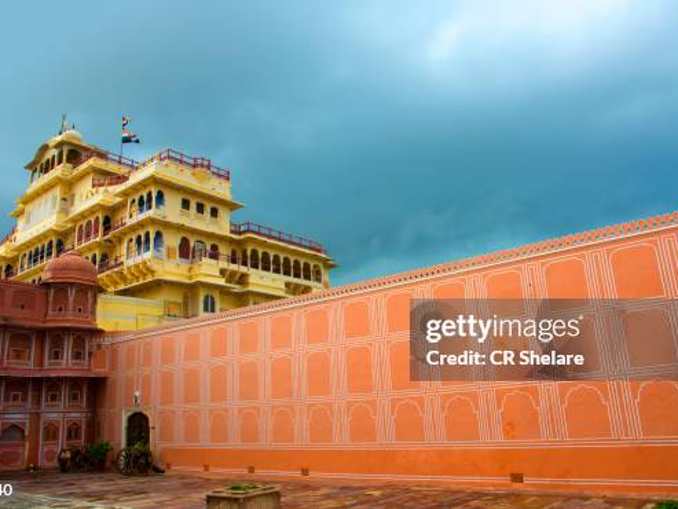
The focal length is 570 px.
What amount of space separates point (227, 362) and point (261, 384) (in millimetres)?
1836

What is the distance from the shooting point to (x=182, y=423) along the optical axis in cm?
2011

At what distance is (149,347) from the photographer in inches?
867

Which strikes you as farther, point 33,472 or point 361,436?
point 33,472

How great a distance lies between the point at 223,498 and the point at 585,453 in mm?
7375

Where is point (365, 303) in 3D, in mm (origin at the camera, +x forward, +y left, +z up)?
(15983, -729, -1368)

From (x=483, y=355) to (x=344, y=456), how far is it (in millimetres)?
4810

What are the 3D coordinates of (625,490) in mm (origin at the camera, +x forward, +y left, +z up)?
(11141, -5558, -4586)

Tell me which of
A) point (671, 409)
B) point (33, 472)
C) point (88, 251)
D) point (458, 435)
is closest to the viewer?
point (671, 409)

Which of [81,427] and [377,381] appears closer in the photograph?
[377,381]

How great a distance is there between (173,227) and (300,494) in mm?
19468

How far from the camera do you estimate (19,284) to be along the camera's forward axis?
2244 cm

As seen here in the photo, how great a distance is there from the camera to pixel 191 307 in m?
29.6

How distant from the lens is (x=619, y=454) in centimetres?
1135

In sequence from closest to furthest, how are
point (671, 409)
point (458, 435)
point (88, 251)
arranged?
point (671, 409) < point (458, 435) < point (88, 251)

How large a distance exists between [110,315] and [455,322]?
18.0m

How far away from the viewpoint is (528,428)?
41.2 feet

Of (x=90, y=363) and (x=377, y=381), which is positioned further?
(x=90, y=363)

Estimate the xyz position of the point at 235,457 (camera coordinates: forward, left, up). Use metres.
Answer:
(18.07, 3.27, -6.43)

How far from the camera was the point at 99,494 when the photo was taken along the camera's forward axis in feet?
47.5

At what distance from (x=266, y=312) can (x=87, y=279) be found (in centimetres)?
976

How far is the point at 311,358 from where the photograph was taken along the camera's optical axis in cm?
1681

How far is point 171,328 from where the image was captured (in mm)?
21493
